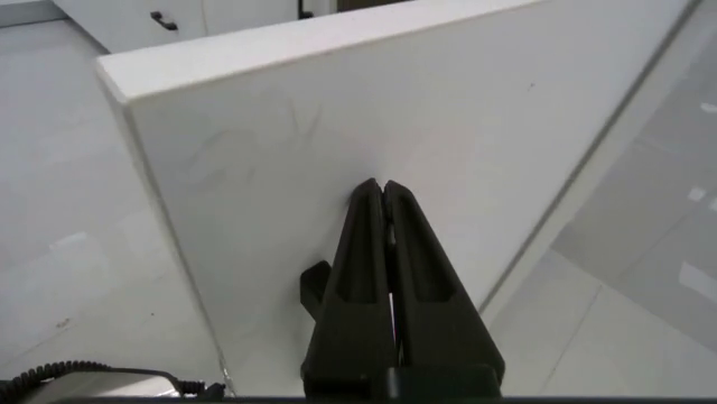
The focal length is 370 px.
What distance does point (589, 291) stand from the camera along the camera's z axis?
37.32 inches

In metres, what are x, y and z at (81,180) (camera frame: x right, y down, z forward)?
(-0.815, -0.076, 1.067)

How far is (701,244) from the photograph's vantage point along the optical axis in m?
0.81

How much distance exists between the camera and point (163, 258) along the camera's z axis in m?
0.90

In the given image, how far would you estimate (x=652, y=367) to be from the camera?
31.97 inches

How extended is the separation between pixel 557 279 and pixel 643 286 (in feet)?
0.68

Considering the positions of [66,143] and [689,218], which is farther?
[66,143]

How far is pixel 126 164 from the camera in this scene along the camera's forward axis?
1.13 m

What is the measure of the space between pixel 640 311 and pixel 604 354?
19.4 centimetres

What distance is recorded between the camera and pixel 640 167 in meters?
0.82

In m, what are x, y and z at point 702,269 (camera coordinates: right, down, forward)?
(0.791, 0.146, 0.830)

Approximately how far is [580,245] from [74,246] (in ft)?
4.34

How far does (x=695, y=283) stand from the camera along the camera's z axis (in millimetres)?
850

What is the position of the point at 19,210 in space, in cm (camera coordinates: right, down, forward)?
(-88.1, 1.1, 94.2)

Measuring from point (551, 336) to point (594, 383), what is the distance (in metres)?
0.12

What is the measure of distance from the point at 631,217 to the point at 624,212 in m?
0.02

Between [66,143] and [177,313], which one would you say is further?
[66,143]

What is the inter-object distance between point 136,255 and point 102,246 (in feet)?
0.30

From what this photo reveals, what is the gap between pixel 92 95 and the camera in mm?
1376

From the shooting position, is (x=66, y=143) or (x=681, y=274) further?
(x=66, y=143)

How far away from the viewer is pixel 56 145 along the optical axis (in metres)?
1.16
